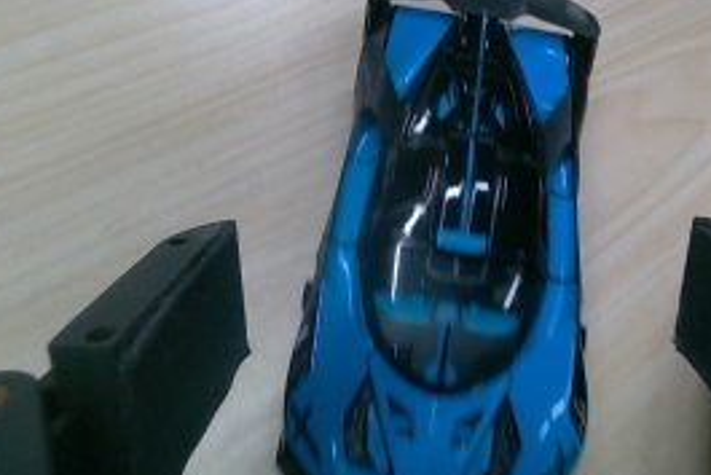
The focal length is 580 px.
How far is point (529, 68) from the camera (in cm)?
15.9
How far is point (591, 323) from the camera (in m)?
0.164
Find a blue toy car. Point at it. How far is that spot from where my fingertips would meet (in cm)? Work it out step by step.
Where the fingertips would meet: pixel (455, 253), depth ≈ 11.4 cm
Blue toy car: pixel (435, 406), depth ≈ 12.7 cm
Forward = object depth − fingertip depth = 12.7 − 11.4 = 1.3 cm
Right of the fingertips ≈ -0.3 cm
Down from the fingertips ≈ 3.4 cm
Distance = √(forward² + right² + down²) = √(1.3² + (-0.3)² + 3.4²) = 3.7 cm
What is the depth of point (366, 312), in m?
0.133
